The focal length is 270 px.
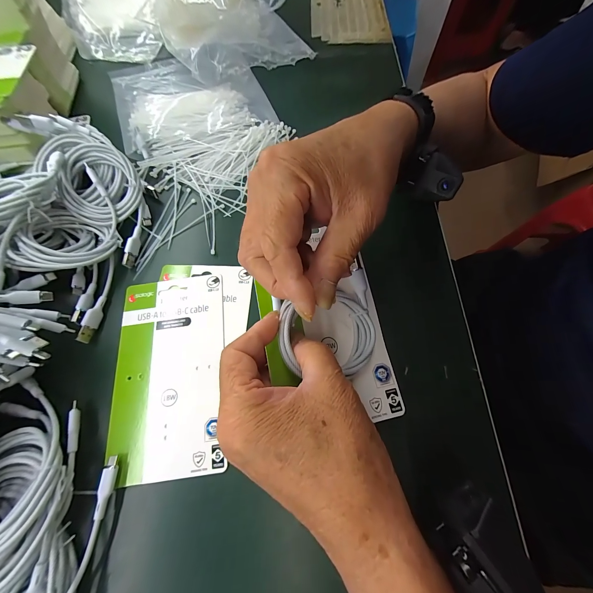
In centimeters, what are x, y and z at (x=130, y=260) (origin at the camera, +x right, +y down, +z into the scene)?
(-17.8, -3.8, 28.9)

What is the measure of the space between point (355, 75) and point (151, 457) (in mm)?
551

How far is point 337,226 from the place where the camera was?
0.522ft

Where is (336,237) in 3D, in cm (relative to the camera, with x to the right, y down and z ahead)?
(2.4, -3.5, 16.0)

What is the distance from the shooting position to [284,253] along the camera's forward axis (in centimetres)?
14.6

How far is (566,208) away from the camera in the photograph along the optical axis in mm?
747

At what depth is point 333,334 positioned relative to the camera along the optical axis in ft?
0.726

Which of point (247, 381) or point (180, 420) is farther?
point (180, 420)

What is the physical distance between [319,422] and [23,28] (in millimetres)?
547

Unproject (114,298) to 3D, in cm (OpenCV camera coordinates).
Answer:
(-19.0, 0.2, 28.0)

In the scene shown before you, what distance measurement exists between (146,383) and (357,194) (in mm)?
234

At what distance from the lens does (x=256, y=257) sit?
169 millimetres

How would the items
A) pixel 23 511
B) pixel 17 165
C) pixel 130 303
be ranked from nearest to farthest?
pixel 23 511 → pixel 130 303 → pixel 17 165

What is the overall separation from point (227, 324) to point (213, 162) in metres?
0.213

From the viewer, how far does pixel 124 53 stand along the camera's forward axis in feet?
1.477

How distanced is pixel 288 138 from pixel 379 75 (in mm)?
190

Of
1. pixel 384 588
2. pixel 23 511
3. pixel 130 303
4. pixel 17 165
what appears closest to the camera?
pixel 384 588

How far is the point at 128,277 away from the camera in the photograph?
11.33 inches

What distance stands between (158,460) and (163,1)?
57.6 cm

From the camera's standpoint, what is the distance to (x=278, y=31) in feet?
1.347

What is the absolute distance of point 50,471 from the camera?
0.188 meters

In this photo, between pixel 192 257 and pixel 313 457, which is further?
pixel 192 257

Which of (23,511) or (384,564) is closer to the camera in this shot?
(384,564)
